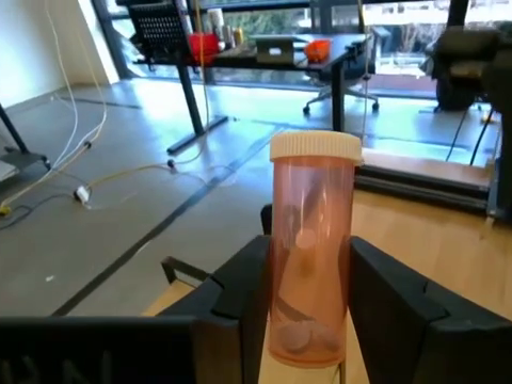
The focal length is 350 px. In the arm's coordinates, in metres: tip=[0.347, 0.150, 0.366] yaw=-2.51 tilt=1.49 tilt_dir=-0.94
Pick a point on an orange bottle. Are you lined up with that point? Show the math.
Orange bottle: pixel (315, 156)
Going straight down, the gripper lands at: (308, 255)
Error right in the image ≈ 0.004 m
Error up in the image ≈ 0.000 m
Image right, in the arm's axes = (cos(yaw), sin(yaw)) = (cos(-2.51), sin(-2.51)) = (-0.807, -0.590)
Image up, in the arm's axes = (-sin(yaw), cos(yaw)) = (0.590, -0.807)
Move = error right * image right + error up * image up = 0.004 * (-0.807, -0.590) + 0.000 * (0.590, -0.807) = (-0.003, -0.002) m
New position = tip + move = (0.347, 0.150) + (-0.003, -0.002) = (0.344, 0.148) m
Distance to move = sqrt((-0.003)^2 + (-0.002)^2) = 0.004 m
Lined up (within 0.02 m)? 0.004 < 0.02, so yes
